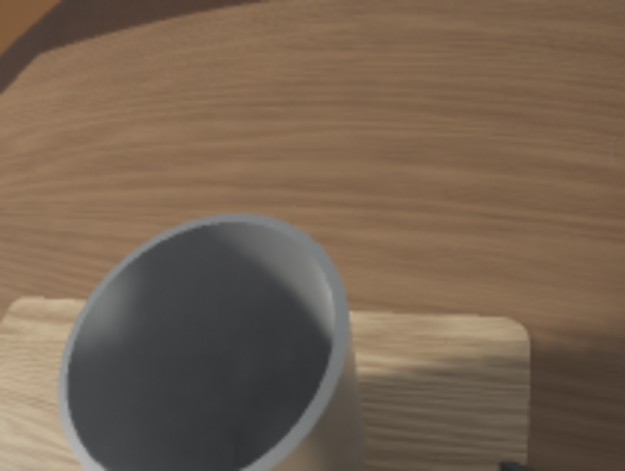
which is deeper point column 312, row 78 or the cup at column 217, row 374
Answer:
point column 312, row 78
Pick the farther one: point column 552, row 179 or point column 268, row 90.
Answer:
point column 268, row 90
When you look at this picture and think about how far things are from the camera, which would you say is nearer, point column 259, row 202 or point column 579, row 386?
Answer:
point column 579, row 386
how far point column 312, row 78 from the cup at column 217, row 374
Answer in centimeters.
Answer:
22.6
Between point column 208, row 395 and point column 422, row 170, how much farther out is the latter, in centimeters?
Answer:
8.2
